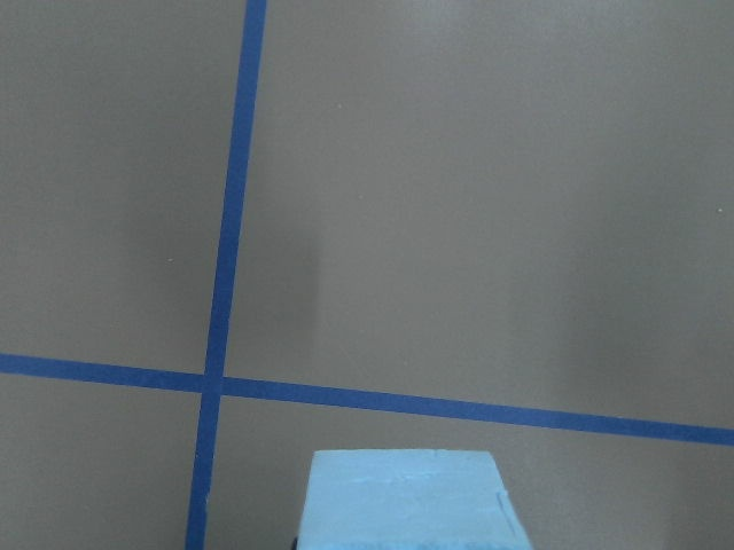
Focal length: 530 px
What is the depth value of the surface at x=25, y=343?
approx. 0.272 metres
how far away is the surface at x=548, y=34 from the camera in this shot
approx. 0.283 metres
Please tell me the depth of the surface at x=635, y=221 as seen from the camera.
approx. 0.296 metres
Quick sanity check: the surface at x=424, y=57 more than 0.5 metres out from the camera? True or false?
false
